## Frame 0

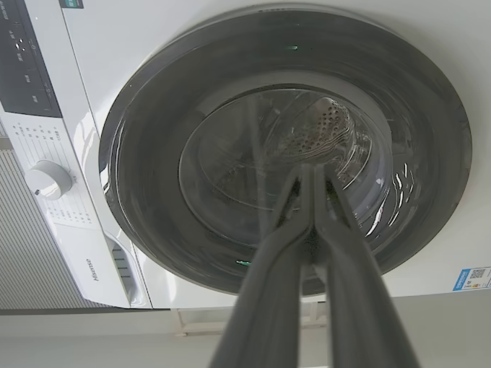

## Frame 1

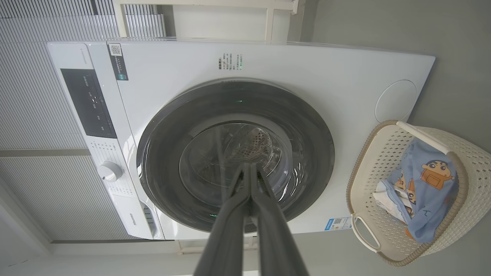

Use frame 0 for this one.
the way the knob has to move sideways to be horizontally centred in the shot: right.
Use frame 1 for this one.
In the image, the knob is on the left.
